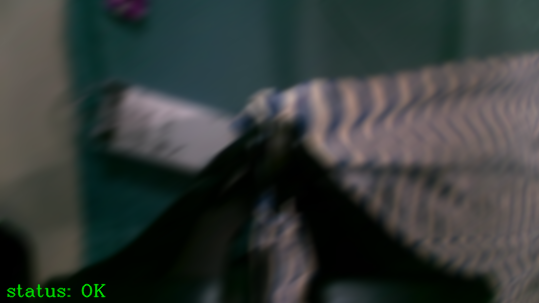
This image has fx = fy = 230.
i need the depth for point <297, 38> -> 182 mm, roughly.
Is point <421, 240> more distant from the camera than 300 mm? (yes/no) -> No.
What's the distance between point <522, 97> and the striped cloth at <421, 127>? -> My estimate is 109 mm.
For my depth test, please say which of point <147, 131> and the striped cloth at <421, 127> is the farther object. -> The striped cloth at <421, 127> sits farther back.
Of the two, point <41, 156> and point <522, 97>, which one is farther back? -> Point <522, 97> is the farther one.
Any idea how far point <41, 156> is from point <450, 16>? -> It comes to 355 mm.
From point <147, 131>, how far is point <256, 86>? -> About 88 mm, straight-line.
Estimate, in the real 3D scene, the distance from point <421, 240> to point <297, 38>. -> Approximately 206 mm.
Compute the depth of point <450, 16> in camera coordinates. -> It's 191 mm away.
